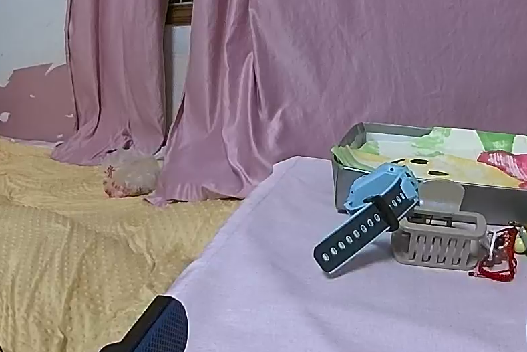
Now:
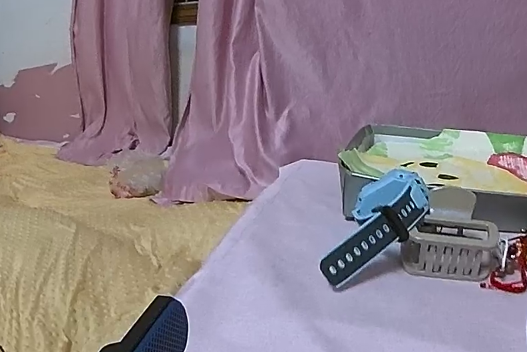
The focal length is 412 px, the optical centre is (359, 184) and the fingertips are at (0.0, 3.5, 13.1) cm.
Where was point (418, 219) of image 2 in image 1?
[408, 210]
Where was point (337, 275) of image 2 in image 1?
[330, 262]
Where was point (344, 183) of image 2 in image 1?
[336, 177]
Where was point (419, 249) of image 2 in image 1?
[409, 239]
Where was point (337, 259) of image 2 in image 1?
[330, 247]
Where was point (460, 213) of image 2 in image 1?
[449, 205]
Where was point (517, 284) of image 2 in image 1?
[505, 273]
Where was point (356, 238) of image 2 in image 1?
[348, 227]
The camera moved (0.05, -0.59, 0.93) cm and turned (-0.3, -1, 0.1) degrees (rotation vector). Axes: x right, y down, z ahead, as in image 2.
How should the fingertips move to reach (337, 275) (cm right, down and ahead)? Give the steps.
In image 1: (330, 262)
Lens distortion: too large to triangulate
Estimated depth ≈ 22.4 cm
Right of the camera = (x - centre x) · depth / focal length = (337 - 359) · 22.4 / 412 = -1.2 cm
Down from the camera = (y - centre y) · depth / focal length = (275 - 184) · 22.4 / 412 = 4.9 cm
From the fingertips = (right, down, depth) - fingertips = (-1.2, 4.9, 22.4) - (0.0, 3.5, 13.1) = (-1.2, 1.4, 9.3) cm
If I closed now, would that point be between the fingertips? no
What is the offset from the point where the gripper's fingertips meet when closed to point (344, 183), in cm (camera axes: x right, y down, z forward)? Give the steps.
In image 1: (336, 177)
Lens distortion: small
With the camera's turn undone = (336, 177) rotated by (0.3, 1, -0.1) degrees = (343, 175)
Shift in y = 175 - 183 = -8 px, too small to triangulate
Estimated depth ≈ 32.1 cm
Right of the camera = (x - centre x) · depth / focal length = (344 - 359) · 32.1 / 412 = -1.2 cm
Down from the camera = (y - centre y) · depth / focal length = (183 - 184) · 32.1 / 412 = -0.1 cm
From the fingertips = (right, down, depth) - fingertips = (-1.2, -0.1, 32.1) - (0.0, 3.5, 13.1) = (-1.2, -3.6, 19.0) cm
If I closed now, would that point be between the fingertips? no
